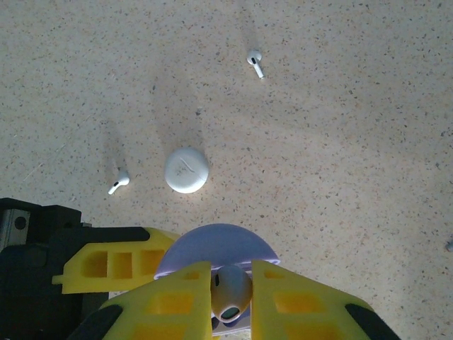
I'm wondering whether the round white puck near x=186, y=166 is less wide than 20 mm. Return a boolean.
false
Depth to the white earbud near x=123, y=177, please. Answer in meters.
0.319 m
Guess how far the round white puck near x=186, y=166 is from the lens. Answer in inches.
11.6 in
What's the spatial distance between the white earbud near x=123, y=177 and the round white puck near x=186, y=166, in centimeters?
8.1 cm
